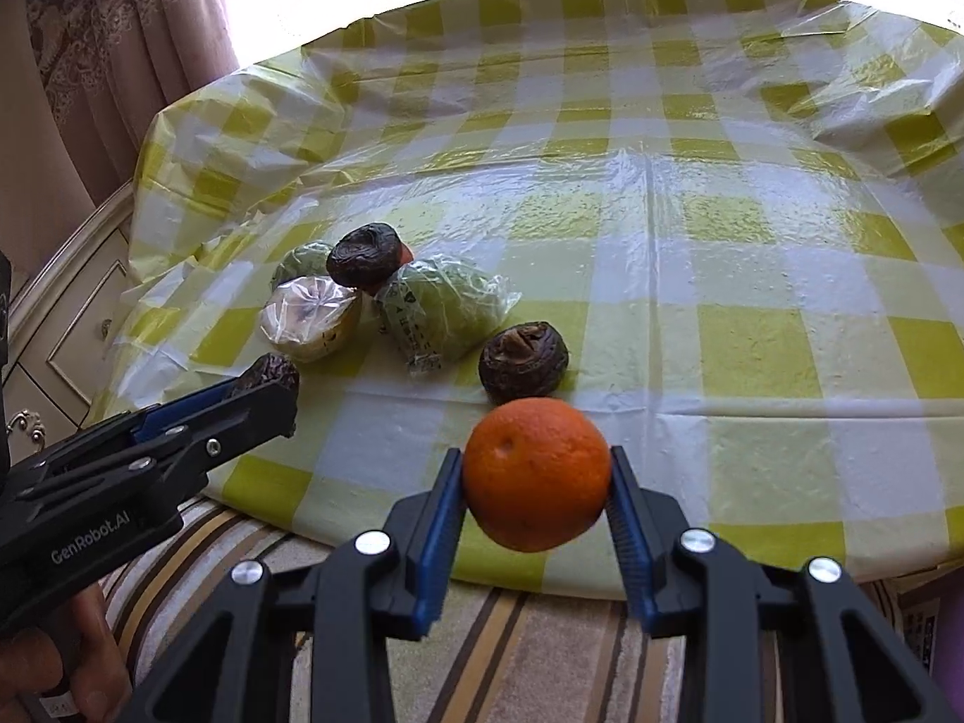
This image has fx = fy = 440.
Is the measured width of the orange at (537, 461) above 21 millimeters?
Yes.
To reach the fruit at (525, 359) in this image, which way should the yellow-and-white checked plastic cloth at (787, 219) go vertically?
Down.
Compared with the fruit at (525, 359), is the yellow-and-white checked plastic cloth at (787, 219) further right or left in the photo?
Right.
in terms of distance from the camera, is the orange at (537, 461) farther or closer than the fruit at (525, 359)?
Closer.
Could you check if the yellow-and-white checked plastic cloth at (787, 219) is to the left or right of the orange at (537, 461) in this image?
Right.
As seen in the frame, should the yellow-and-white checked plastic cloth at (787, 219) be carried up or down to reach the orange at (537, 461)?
Down.
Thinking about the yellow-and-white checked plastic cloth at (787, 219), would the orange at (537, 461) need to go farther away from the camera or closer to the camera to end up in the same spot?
Farther.
